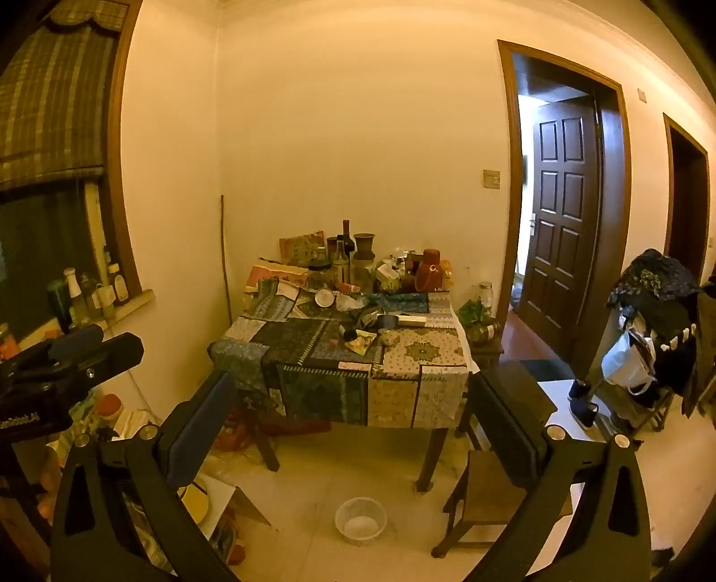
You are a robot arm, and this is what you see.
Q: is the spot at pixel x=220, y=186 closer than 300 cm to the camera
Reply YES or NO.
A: YES
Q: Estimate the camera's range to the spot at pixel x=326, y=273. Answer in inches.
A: 40.4 in
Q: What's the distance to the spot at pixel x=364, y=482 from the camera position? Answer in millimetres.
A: 980 mm
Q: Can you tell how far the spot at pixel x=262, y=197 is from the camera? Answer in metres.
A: 1.271 m
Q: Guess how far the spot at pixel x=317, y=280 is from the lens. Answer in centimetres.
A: 102.8 cm
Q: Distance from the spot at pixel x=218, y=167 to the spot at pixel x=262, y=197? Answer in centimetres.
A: 33.3 cm
